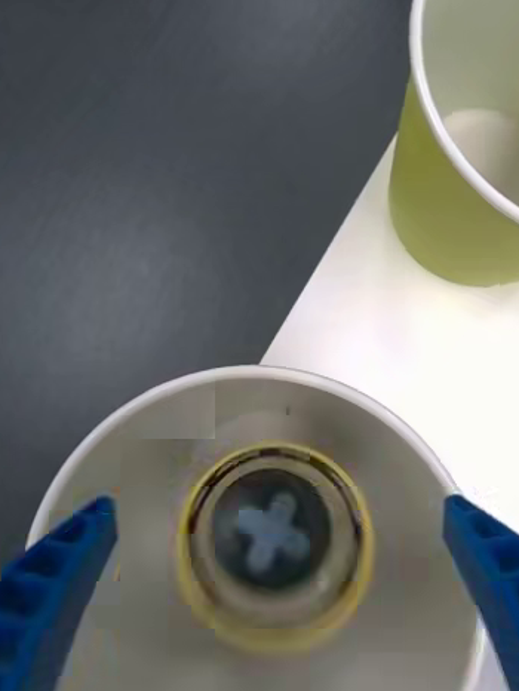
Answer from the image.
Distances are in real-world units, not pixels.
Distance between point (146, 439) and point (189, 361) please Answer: 94.9 cm.
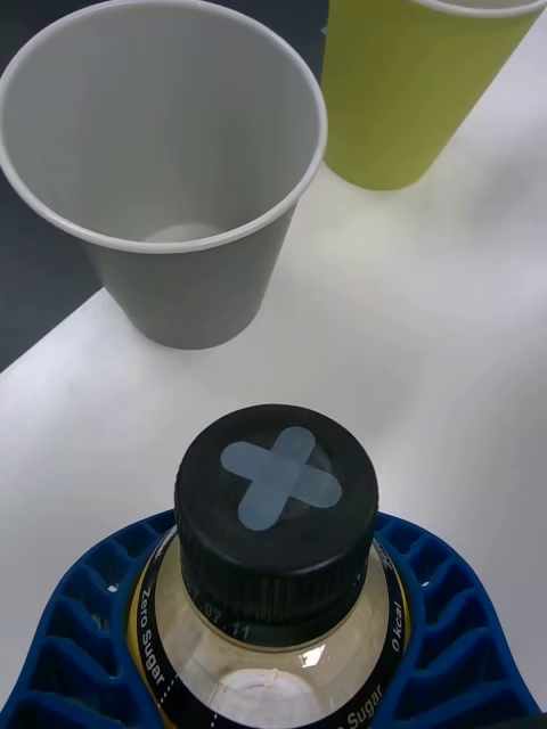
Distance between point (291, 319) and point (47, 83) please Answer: 29.3 cm.
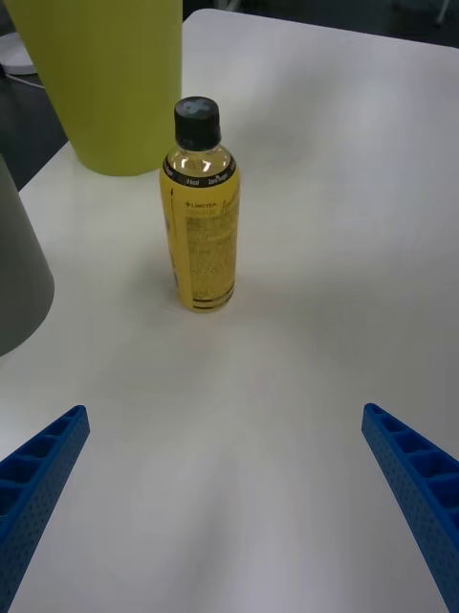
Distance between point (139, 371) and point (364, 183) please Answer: 40.0 cm.
